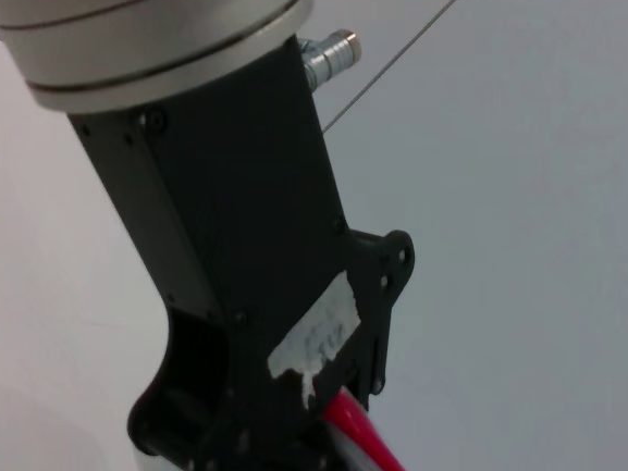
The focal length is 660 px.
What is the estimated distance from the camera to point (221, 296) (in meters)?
0.09

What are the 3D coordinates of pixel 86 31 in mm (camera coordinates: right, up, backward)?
(-23, 21, -68)

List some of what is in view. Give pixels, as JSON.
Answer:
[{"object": "zipper", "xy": [376, 448]}]

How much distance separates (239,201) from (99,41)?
27 mm

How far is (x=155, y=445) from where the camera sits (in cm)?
9.8

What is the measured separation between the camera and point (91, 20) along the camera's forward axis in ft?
0.22

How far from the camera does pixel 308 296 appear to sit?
102 mm

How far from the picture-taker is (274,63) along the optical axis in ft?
0.28

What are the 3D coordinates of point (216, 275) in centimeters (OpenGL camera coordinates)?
(-1.3, -0.5, -8.7)

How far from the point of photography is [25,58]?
73 mm

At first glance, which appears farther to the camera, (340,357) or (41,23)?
(340,357)

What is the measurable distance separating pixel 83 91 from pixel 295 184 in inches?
1.27

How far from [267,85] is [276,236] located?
0.02 m

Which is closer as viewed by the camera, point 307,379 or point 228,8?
point 228,8

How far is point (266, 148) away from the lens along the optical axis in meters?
0.09

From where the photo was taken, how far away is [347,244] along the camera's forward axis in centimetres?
10.7

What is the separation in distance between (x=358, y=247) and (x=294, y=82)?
0.03 metres
